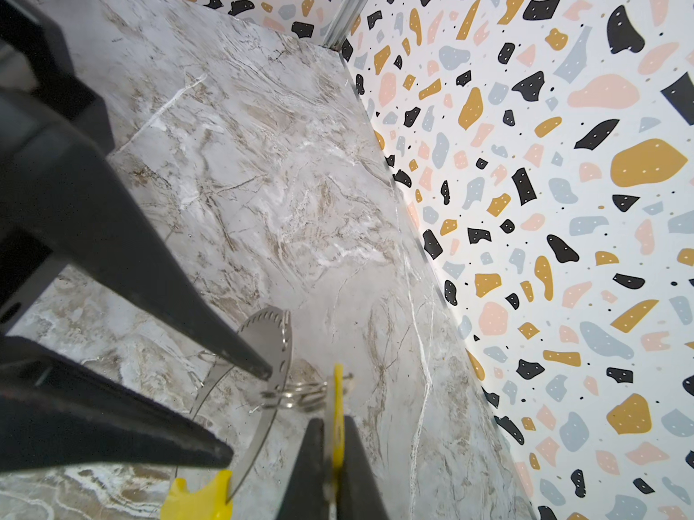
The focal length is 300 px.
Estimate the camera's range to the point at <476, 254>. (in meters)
Maybe 0.587 m.
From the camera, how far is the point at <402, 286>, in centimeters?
I'd say 55.2 cm.
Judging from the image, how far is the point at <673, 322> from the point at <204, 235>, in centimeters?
Best guess: 60.7 cm.
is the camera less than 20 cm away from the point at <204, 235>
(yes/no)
no
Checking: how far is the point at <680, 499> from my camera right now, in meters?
0.426 m from the camera.
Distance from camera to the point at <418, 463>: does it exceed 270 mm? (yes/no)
yes
